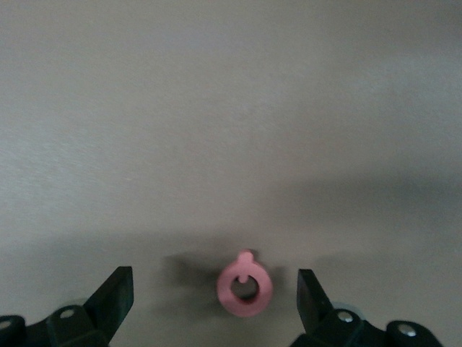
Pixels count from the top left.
Prompt: Report the horizontal and vertical correction that brings the gripper in line with the pink letter at [245, 288]. I need it in inches.
Response: 0.7 inches right; 0.3 inches down

Prompt: Tell me the distance between the camera and the pink letter at [245, 288]. I need it in inches.
Response: 6.7 inches

